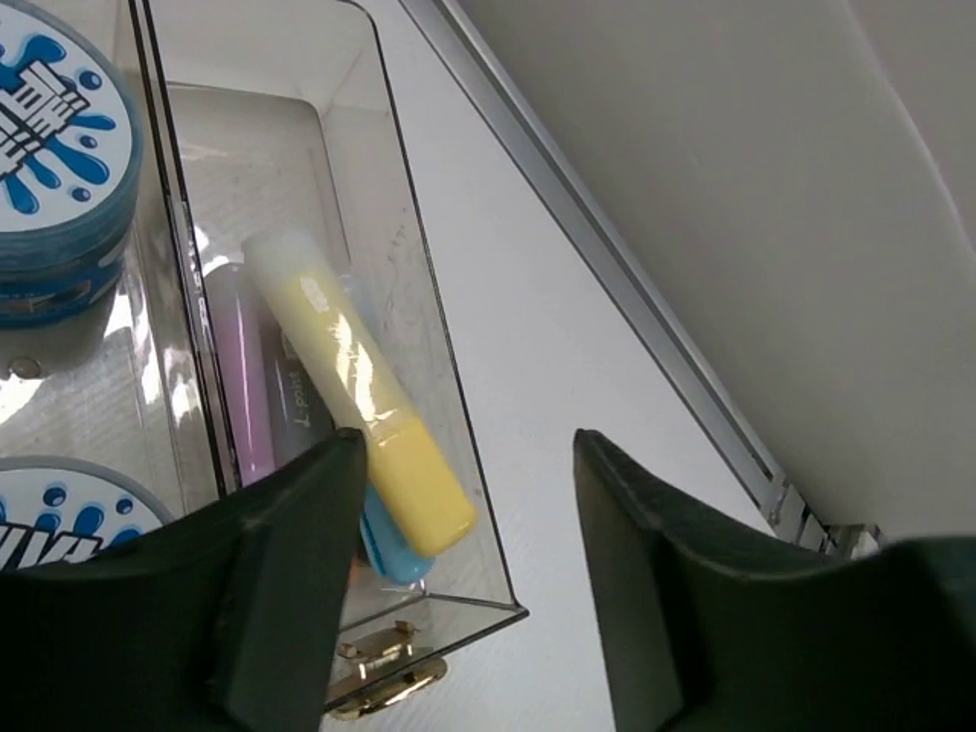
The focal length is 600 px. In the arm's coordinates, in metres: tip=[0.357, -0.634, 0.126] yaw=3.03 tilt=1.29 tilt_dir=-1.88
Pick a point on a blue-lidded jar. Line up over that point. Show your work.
Blue-lidded jar: pixel (69, 118)
Going straight down, the gripper lands at: (390, 466)
Offset right in the picture ≈ -0.097 m
Offset up in the picture ≈ 0.071 m
Picture right, in the arm's axes = (cos(yaw), sin(yaw)) = (cos(3.03), sin(3.03)) = (-0.994, 0.111)
Picture up, in the arm's axes = (-sin(yaw), cos(yaw)) = (-0.111, -0.994)
Move = offset right × picture right + offset up × picture up = -0.097 × (-0.994, 0.111) + 0.071 × (-0.111, -0.994) = (0.089, -0.081) m
Target = tip + move = (0.357, -0.634) + (0.089, -0.081) = (0.446, -0.715) m
Distance to move = √(0.089² + (-0.081)²) = 0.120 m
Already lined up (within 0.02 m)? 0.120 ≥ 0.02, so no
